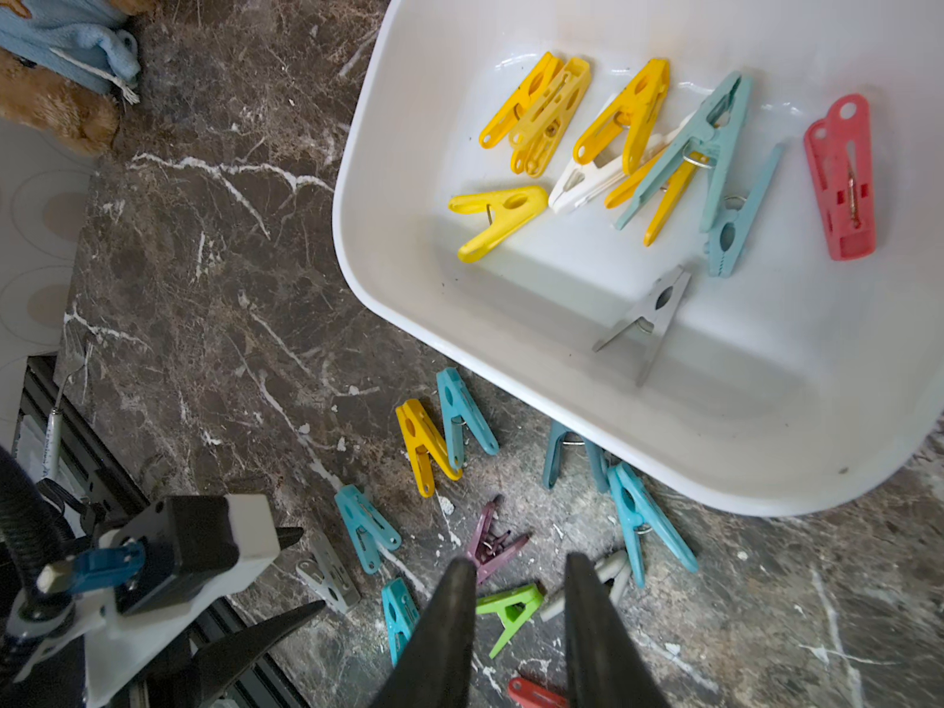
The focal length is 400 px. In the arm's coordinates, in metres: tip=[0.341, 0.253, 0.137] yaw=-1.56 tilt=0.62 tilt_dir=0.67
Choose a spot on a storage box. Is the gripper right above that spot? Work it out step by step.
Storage box: at (749, 399)
Where the gripper would land: (611, 463)
Error right in the picture ≈ 0.061 m
Error up in the picture ≈ 0.033 m
Picture right, in the arm's axes = (cos(yaw), sin(yaw)) = (cos(-1.56), sin(-1.56)) = (0.011, -1.000)
Picture up, in the arm's axes = (-sin(yaw), cos(yaw)) = (1.000, 0.011)
Move = error right · picture right + error up · picture up = 0.061 · (0.011, -1.000) + 0.033 · (1.000, 0.011) = (0.034, -0.061) m
New position = tip + move = (0.341, 0.253) + (0.034, -0.061) = (0.375, 0.192) m
Distance to move = √(0.034² + (-0.061)²) = 0.070 m
Lined up (within 0.02 m)? 0.070 ≥ 0.02, so no
